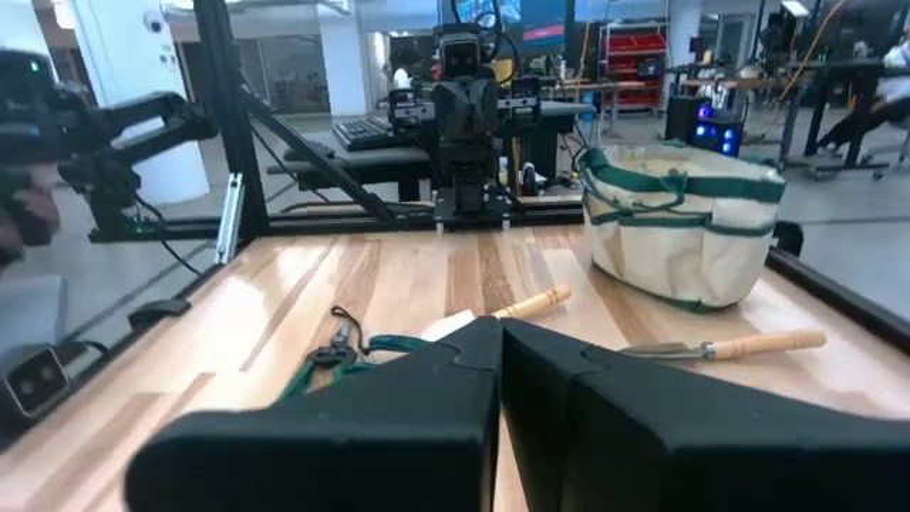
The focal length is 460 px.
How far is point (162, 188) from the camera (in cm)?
367.8
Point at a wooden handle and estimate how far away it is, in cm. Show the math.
Position in the image: (791, 340)
Edges: (713, 351), (825, 336)
Size in the image = sqrt((825 - 713)^2 + (351 - 336)^2) = 113 px
Physical size ≈ 9.5 cm
Distance from the camera = focal length * physical size / size in the image = 460 * 9.5 / 113 = 38.7 cm
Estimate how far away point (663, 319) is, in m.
0.470
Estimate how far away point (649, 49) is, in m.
4.503
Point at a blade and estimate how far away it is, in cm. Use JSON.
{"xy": [664, 350], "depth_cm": 40.9}
